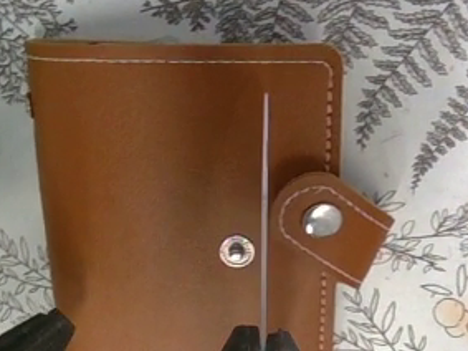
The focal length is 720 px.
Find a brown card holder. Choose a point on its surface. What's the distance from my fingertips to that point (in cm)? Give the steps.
Where the fingertips would meet: pixel (264, 345), depth: about 14.9 cm
Brown card holder: pixel (146, 108), depth: about 17.1 cm
Ahead = object depth - fingertip depth = 17.1 - 14.9 = 2.2 cm
Right of the fingertips: about -2.8 cm
Down from the fingertips: about -5.4 cm
Distance = sqrt(ahead^2 + right^2 + down^2) = sqrt(2.2^2 + (-2.8)^2 + (-5.4)^2) = 6.5 cm
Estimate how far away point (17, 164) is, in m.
0.20
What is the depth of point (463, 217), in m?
0.19
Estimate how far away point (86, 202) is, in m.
0.18
